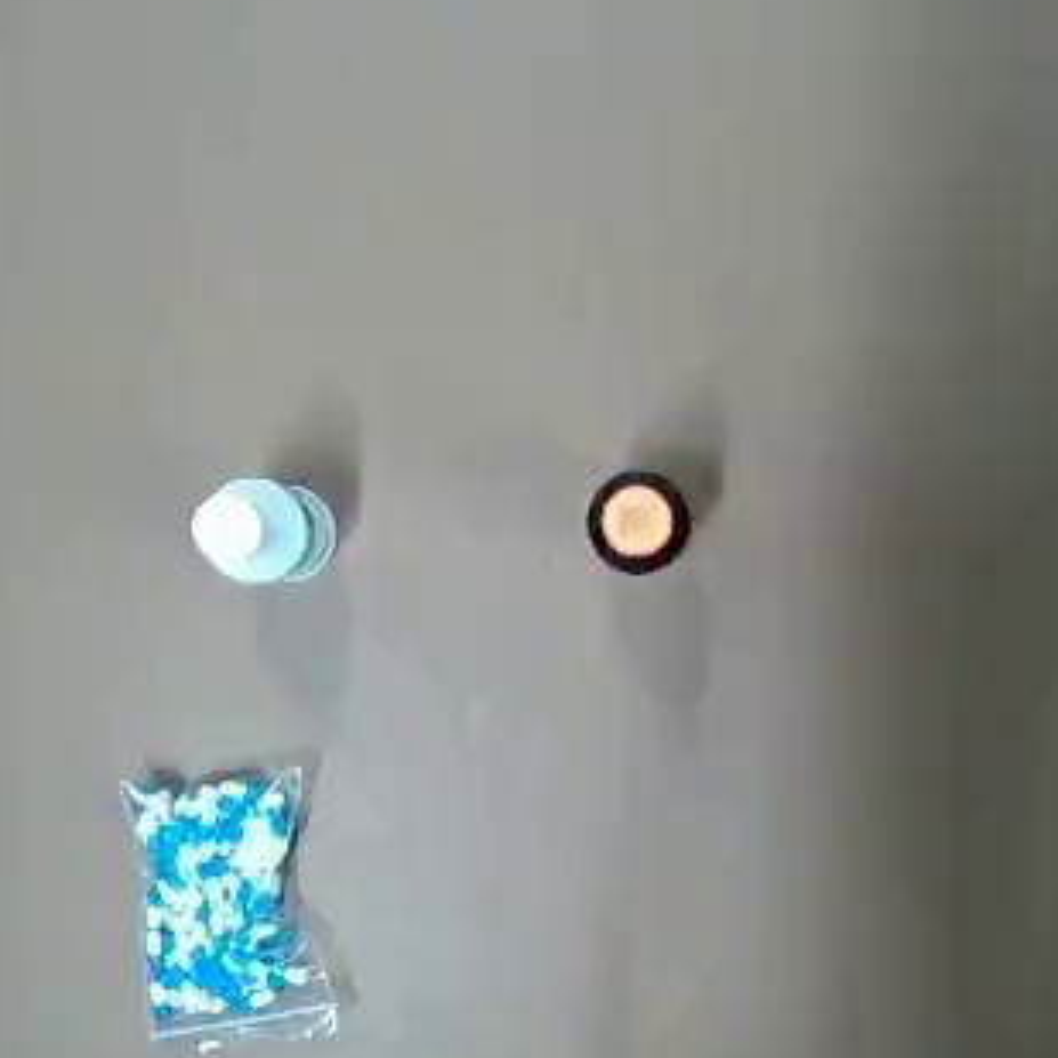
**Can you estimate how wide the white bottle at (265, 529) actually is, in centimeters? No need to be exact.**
~4 centimeters

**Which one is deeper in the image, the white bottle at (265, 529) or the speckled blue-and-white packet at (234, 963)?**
The speckled blue-and-white packet

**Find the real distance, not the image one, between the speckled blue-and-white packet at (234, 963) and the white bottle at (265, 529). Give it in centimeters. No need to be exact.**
~23 centimeters

